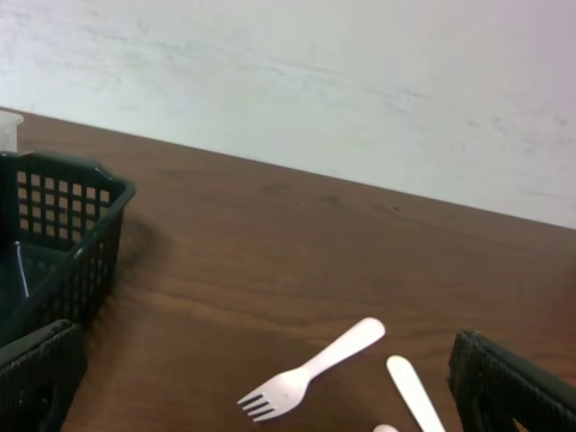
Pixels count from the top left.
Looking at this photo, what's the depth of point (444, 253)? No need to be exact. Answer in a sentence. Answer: The distance between the lens and point (444, 253) is 50 centimeters.
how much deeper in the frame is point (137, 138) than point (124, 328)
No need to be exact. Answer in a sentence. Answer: The range offset of point (137, 138) beyond point (124, 328) is 31 centimeters.
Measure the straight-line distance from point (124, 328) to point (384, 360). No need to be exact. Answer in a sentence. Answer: The vector from point (124, 328) to point (384, 360) has a length of 21 centimeters.
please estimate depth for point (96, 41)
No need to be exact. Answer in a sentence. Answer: Point (96, 41) has a depth from the camera of 53 centimeters.
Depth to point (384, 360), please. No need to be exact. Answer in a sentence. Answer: The camera is separated from point (384, 360) by 32 centimeters.
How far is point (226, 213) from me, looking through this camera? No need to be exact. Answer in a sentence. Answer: Seen from the camera, point (226, 213) lies at a depth of 46 centimeters.
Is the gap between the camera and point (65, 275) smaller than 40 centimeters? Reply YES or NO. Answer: YES
